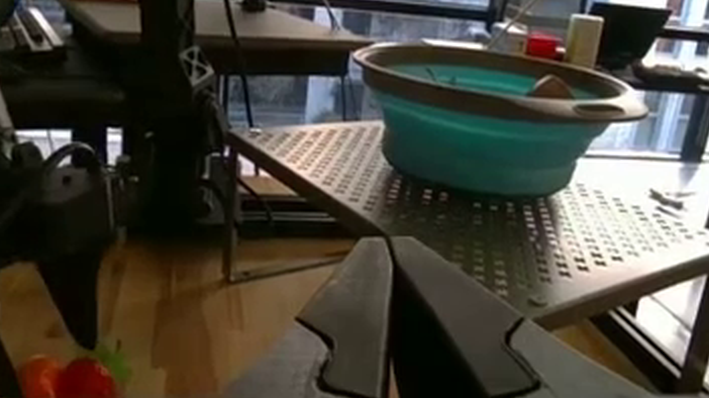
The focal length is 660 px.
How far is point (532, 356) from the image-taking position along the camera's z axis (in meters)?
0.068

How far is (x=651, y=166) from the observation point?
3.706 metres

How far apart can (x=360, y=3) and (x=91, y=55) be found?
2505 millimetres

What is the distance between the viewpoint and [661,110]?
370.8cm

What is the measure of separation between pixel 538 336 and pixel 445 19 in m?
3.547

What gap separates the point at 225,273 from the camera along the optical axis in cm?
58.8

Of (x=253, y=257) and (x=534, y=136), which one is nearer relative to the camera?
(x=534, y=136)

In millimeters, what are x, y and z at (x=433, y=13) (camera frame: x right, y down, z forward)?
(418, -990, 3429)

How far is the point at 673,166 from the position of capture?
3713mm

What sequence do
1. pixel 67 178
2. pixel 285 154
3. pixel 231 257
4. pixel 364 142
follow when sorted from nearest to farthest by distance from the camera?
pixel 67 178 < pixel 285 154 < pixel 364 142 < pixel 231 257

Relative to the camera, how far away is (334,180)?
0.445 metres

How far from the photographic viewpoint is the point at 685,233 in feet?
1.434

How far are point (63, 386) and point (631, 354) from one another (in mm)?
426

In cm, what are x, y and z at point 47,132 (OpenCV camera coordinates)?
(-42.7, -9.2, 88.8)

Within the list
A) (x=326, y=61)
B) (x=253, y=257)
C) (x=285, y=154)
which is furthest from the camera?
(x=326, y=61)

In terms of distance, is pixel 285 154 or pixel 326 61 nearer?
pixel 285 154

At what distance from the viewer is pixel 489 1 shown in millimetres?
3462

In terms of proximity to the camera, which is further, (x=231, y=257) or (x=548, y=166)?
(x=231, y=257)

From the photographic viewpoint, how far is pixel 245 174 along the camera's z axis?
75.5cm

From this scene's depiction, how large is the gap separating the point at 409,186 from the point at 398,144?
0.030 meters

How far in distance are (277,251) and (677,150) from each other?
3.698 m

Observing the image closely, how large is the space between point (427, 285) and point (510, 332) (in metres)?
0.016

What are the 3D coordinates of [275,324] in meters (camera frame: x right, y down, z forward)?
(-0.064, 0.100, 0.534)
